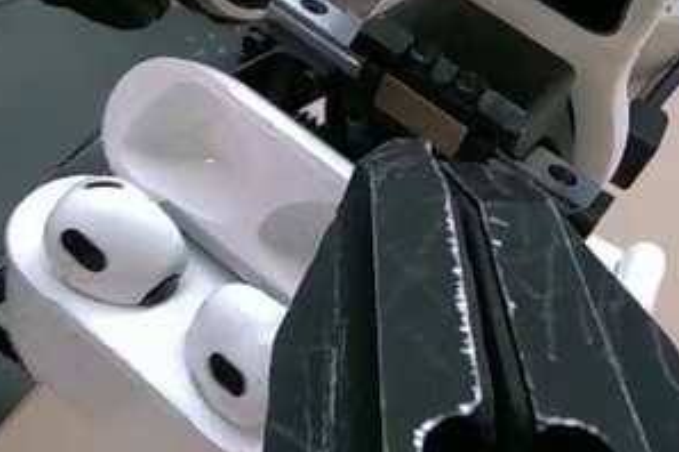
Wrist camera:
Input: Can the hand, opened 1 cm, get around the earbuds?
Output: no
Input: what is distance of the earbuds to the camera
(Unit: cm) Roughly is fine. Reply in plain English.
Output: It's roughly 13 cm from the lens.
